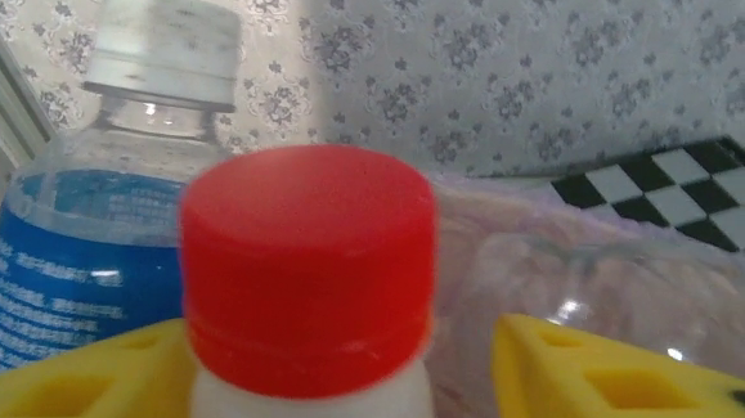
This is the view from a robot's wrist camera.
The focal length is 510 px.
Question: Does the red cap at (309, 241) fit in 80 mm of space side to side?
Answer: Yes.

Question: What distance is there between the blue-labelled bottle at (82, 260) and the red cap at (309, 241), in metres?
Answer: That's roughly 0.052 m.

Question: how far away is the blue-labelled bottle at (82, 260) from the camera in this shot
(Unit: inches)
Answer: I'd say 3.7 in.

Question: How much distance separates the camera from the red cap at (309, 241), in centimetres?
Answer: Maybe 6.9 cm.

